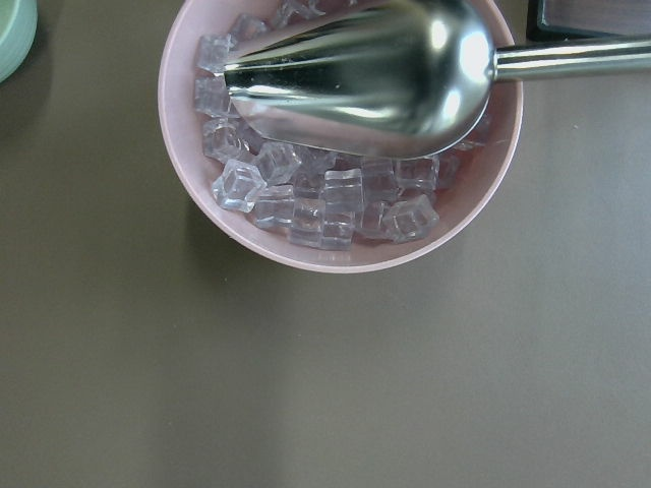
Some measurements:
What distance is pixel 269,421 from the camera at, in cm? Around 33.4 centimeters
From the viewpoint of this shot, is pixel 58,202 under 50 centimeters away? Yep
I'd like the distance from the camera to pixel 364,71. [cm] Around 24.9 centimeters
Depth order question: does pixel 630,255 come after pixel 420,226 going away from the camera? Yep
Pixel 166,458 further away than pixel 163,79? Yep
Please determine how far apart pixel 364,71 and pixel 630,255 are. [cm] Around 25.1 centimeters
